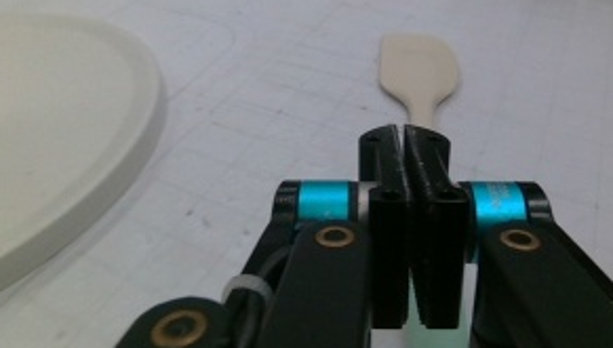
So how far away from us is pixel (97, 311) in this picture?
6.2 inches.
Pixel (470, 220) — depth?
3.2 inches.
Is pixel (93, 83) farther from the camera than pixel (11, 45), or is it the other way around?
Pixel (11, 45).
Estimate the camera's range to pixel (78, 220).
7.1 inches.
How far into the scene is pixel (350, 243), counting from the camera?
2.8 inches.
